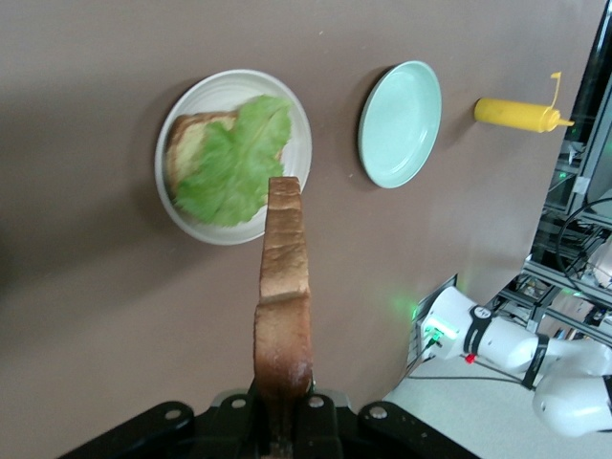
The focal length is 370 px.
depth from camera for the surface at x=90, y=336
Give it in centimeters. 40.5
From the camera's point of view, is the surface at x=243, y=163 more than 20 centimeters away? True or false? true
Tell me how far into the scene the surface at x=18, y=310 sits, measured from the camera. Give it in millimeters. 350
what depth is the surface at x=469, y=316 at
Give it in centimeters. 92.7
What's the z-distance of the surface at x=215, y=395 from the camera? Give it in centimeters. 56.7
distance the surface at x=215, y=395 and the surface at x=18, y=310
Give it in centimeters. 30.9
